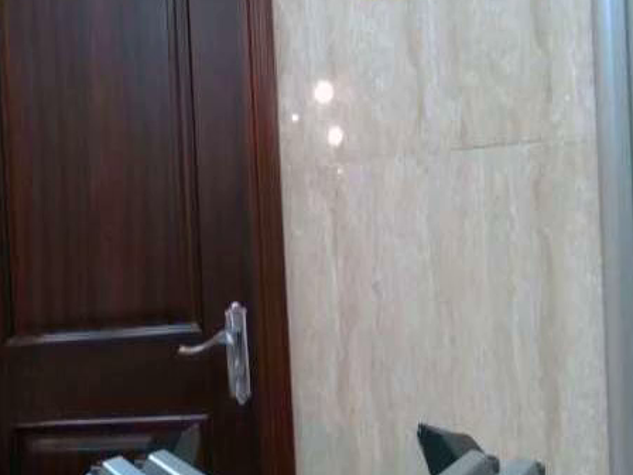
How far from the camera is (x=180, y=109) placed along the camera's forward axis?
3.119ft

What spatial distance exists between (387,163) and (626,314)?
1.344ft

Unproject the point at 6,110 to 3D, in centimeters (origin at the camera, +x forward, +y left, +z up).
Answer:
(98.6, 68.5, 21.0)

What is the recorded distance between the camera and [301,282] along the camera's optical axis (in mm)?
817

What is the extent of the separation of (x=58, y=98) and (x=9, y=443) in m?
0.581

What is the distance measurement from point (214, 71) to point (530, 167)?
60.6cm

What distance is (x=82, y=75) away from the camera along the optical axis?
97.4 cm

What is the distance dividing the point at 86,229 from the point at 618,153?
0.984m

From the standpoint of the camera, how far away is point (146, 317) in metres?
0.936

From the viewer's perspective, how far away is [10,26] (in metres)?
0.993

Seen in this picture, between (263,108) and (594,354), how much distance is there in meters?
0.631

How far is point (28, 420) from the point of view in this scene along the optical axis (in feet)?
3.109

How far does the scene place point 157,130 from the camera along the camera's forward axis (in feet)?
3.129

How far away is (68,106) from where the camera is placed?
3.198 feet

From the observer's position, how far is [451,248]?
2.618ft

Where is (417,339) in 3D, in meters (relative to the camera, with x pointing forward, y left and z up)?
(0.795, -0.172, -0.133)

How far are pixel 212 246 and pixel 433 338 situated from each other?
1.472ft

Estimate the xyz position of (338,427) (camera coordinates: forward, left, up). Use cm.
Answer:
(79.9, -3.8, -25.2)
